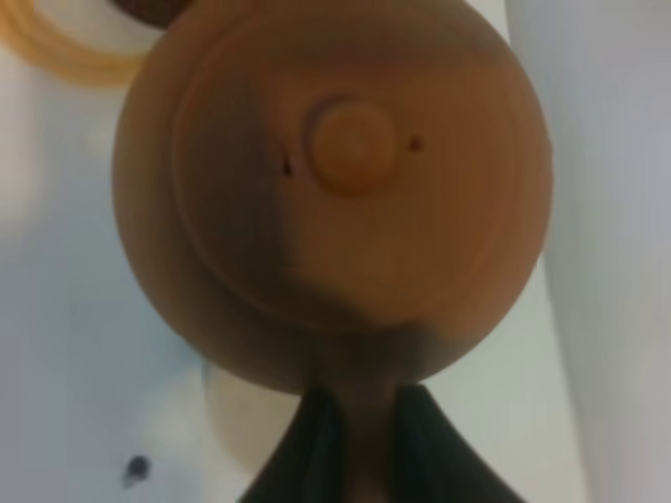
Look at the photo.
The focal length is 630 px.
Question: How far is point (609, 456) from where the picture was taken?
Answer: Around 50.2 centimeters.

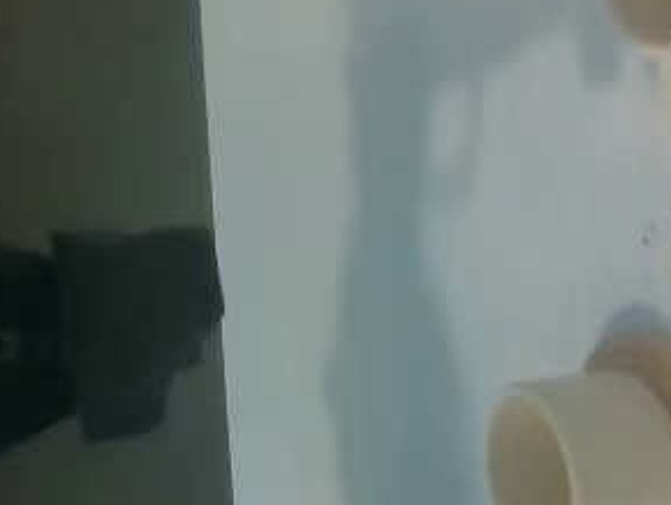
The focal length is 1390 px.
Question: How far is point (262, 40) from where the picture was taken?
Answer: Around 73.7 centimeters.

